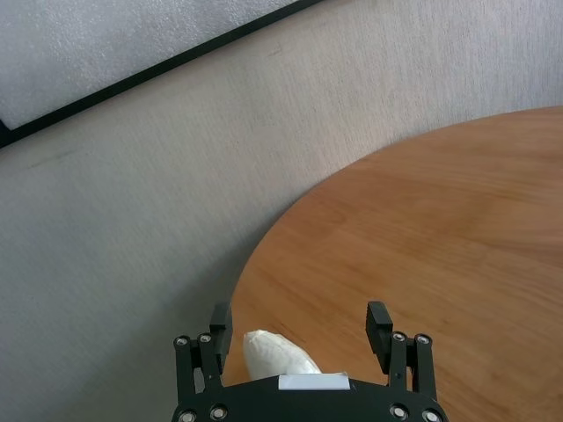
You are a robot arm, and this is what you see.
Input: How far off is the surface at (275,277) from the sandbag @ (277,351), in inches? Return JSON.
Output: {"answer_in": 5.9}
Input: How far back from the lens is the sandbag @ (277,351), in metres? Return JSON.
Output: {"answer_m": 0.258}
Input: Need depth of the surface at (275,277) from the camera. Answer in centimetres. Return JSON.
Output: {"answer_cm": 40.6}
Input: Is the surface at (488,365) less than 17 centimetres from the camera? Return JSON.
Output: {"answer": false}
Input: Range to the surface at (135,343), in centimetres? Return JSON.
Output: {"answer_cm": 55.3}
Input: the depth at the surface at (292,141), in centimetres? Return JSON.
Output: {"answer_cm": 51.9}
